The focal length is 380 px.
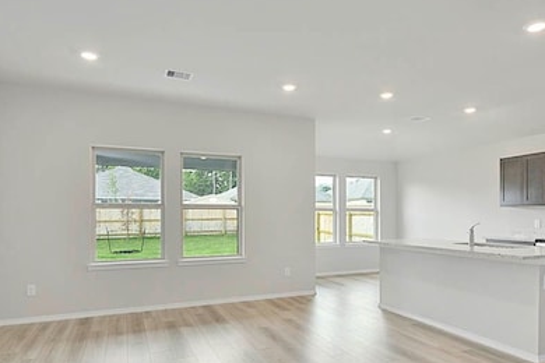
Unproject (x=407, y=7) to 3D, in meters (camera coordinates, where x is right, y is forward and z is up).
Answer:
(0.96, 2.80, 1.21)

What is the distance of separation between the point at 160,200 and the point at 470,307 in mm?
3895

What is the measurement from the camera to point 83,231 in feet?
15.3

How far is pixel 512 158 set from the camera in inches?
244

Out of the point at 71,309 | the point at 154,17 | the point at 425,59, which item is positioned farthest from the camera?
the point at 71,309

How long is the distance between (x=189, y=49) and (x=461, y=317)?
3.68 metres

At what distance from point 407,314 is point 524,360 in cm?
152

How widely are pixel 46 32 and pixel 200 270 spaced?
316 centimetres

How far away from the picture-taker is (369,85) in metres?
4.39

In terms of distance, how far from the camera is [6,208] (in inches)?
173

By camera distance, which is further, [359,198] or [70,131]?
[359,198]

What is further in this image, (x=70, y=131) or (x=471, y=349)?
(x=70, y=131)

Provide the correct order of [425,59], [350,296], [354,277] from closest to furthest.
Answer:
[425,59] → [350,296] → [354,277]

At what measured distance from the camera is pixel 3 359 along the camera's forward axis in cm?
322

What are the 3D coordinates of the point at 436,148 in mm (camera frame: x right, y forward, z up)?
(3266, 7545, 620)

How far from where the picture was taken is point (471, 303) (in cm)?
360

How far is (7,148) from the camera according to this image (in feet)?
14.7

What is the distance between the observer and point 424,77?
4105 mm

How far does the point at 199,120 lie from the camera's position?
211 inches

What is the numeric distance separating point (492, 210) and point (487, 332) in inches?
154

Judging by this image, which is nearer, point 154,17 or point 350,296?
point 154,17

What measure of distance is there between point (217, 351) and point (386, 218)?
6323 millimetres

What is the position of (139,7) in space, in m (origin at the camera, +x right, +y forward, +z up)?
(-0.94, 2.90, 1.21)
